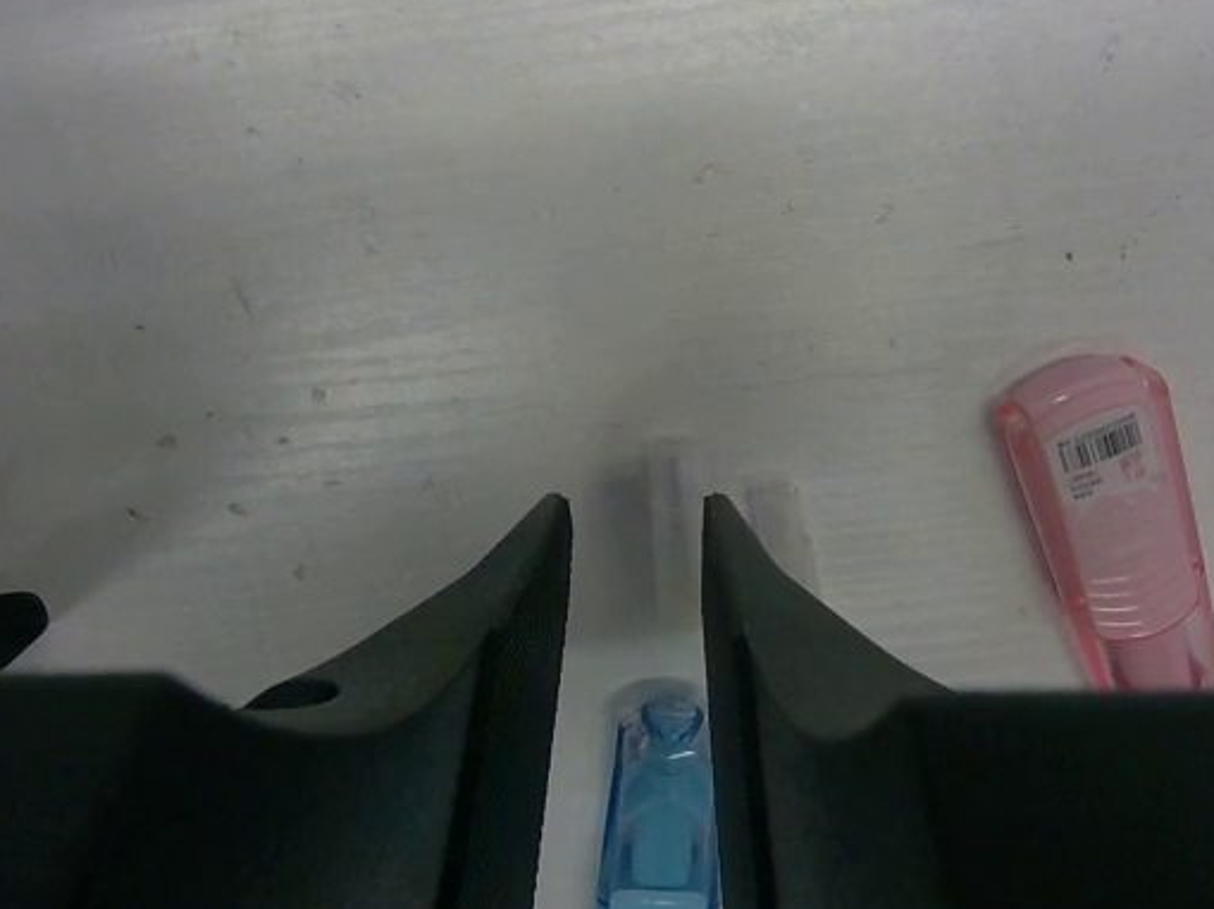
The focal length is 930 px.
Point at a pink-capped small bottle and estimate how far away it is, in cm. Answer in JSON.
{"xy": [1086, 423], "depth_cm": 14.9}
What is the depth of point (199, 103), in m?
0.143
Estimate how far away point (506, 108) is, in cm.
14.4
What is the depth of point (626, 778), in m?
0.173
